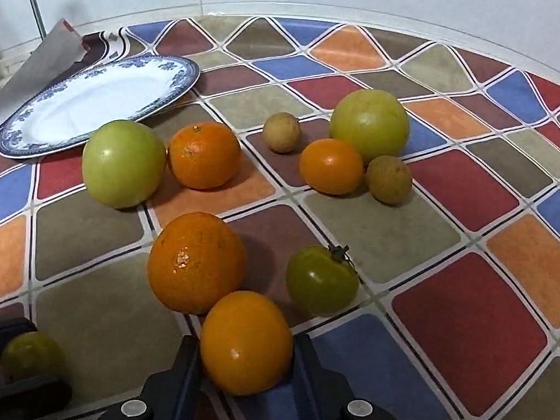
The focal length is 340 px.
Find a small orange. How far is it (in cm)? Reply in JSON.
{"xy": [245, 340], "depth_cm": 10.4}
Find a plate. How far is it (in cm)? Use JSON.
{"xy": [132, 87], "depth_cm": 31.0}
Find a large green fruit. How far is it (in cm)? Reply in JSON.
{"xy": [123, 157], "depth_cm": 16.1}
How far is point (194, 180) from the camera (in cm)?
18.3
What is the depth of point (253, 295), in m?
0.118
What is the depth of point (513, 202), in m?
0.177
